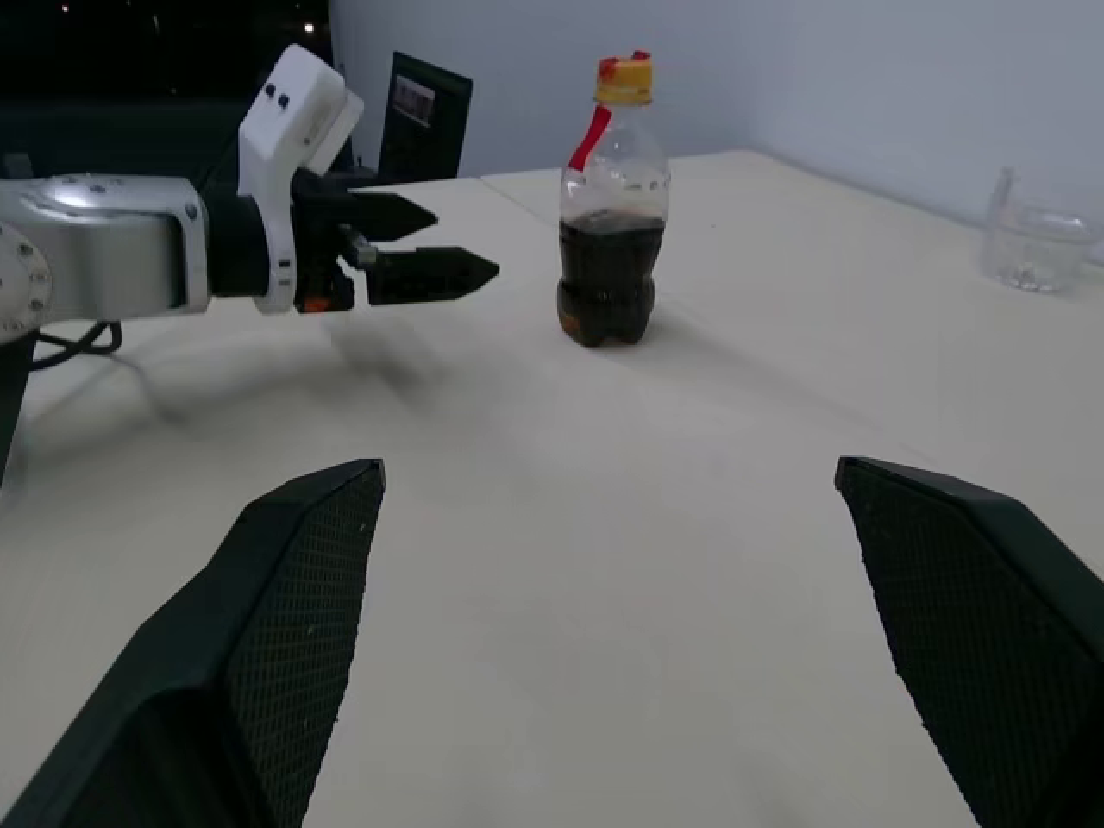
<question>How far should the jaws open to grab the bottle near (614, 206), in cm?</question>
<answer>About 6.1 cm, judging by the image.</answer>
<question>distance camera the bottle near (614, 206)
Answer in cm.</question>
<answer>Estimated at 37.5 cm.</answer>
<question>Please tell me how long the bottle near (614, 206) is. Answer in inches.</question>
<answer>6.1 in.</answer>
